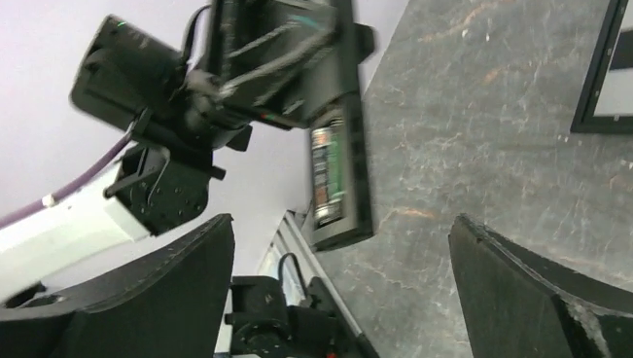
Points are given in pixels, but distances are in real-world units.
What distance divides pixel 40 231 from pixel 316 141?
0.937 ft

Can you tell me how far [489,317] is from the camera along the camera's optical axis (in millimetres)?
106

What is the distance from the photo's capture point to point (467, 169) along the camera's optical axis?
0.438 metres

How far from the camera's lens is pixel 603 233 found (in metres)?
0.294

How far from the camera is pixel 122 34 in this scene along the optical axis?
0.296 metres

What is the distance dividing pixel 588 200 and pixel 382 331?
264mm

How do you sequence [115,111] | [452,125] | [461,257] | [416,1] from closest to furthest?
[461,257] → [115,111] → [452,125] → [416,1]

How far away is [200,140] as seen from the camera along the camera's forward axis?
340 millimetres

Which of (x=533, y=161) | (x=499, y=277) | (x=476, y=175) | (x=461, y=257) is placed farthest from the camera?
(x=476, y=175)

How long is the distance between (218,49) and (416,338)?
33.7 centimetres

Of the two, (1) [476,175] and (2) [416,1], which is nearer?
(1) [476,175]

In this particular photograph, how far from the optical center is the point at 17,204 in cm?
67.6

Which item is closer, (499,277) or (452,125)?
(499,277)

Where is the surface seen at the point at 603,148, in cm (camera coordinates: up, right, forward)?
(2.4, 22.6, 31.3)

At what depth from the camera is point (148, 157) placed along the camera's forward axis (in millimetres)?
353

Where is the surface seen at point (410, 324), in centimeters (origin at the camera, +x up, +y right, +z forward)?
(-15.4, 10.0, 44.0)

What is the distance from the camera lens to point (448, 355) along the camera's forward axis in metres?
0.383

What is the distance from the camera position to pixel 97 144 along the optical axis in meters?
0.680

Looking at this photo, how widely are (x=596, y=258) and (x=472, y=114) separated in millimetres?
212

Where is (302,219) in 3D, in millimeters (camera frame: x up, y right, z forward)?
(-72, -23, 755)

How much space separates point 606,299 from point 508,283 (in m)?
0.024

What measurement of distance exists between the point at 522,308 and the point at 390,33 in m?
0.668

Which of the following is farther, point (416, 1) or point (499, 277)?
point (416, 1)
